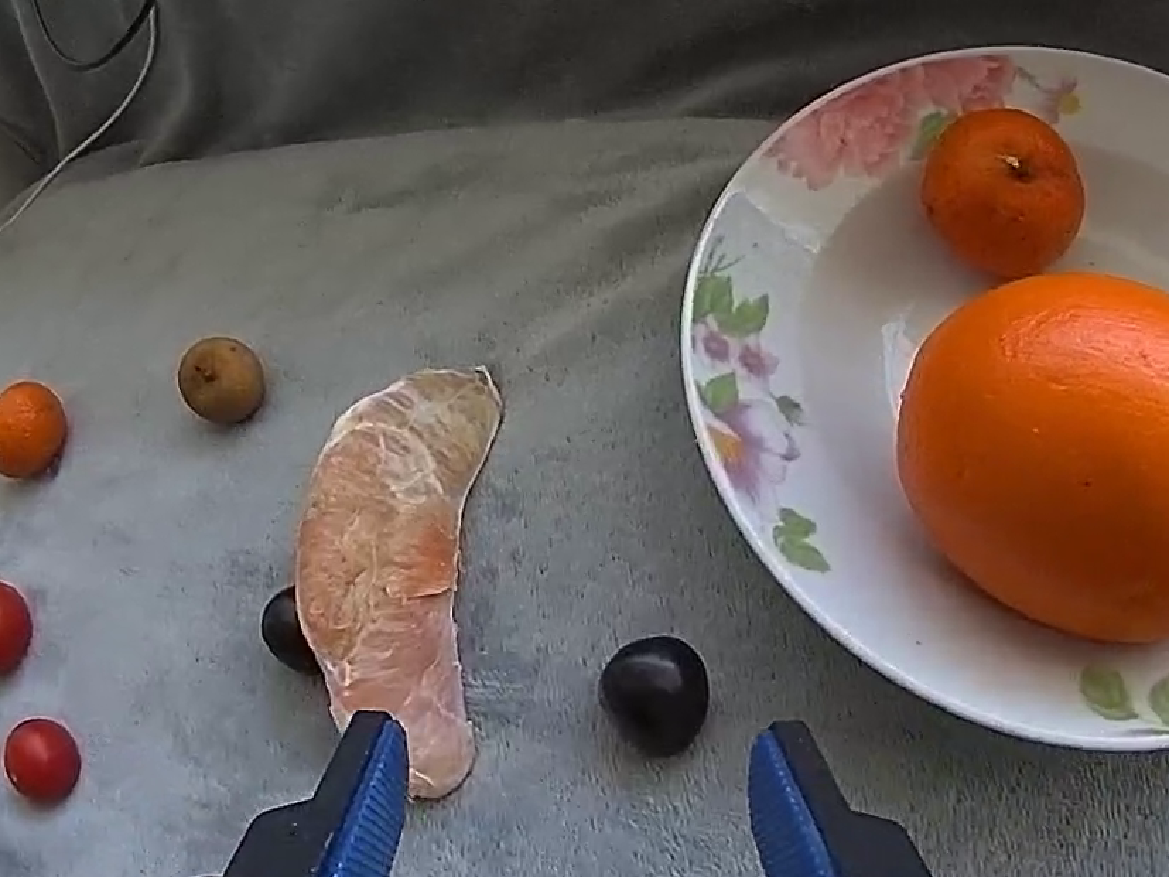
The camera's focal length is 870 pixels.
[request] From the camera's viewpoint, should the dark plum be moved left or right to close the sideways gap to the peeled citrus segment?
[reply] left
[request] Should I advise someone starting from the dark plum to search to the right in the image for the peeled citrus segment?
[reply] no
